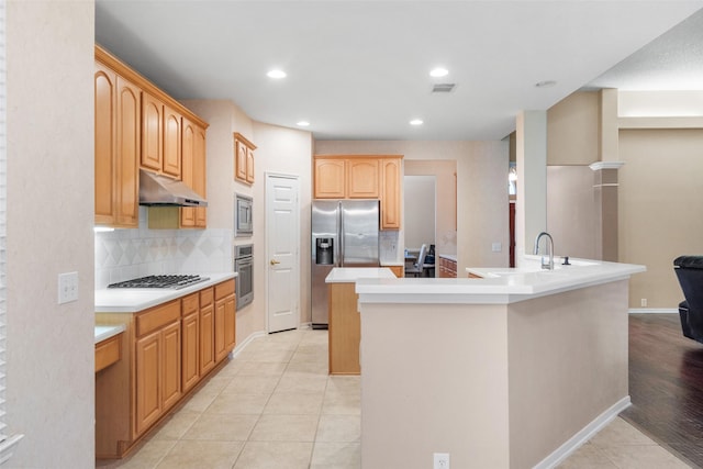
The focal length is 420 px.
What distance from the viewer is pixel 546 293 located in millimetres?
2084

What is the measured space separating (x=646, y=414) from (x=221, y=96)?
4.51 metres

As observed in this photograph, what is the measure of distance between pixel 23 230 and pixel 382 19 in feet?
7.66

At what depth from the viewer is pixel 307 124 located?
5422mm

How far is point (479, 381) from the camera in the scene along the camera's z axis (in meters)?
1.92

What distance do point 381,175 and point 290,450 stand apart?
13.8ft

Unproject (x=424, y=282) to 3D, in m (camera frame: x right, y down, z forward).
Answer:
(0.34, 0.23, 1.96)

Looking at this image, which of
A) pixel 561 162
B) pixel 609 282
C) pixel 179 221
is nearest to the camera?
pixel 609 282

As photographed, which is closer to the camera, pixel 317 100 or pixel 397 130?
pixel 317 100

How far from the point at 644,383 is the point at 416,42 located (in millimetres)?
3316

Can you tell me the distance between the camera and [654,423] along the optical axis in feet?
9.04

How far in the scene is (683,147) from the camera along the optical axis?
20.0 feet

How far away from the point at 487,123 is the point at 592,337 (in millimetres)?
3556

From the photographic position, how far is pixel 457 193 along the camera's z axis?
21.4ft

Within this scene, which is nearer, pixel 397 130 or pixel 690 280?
pixel 690 280

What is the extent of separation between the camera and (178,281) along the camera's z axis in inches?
130

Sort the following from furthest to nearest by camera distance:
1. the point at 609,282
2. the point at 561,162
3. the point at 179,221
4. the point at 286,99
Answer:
the point at 561,162 → the point at 286,99 → the point at 179,221 → the point at 609,282

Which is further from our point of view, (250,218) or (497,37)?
(250,218)

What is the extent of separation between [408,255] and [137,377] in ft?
26.5

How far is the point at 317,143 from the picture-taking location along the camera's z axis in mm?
6398

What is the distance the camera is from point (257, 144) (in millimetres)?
5328

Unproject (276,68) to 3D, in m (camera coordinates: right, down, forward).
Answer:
(-0.64, -1.42, 3.57)

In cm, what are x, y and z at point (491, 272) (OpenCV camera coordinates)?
(134, 37, 398)
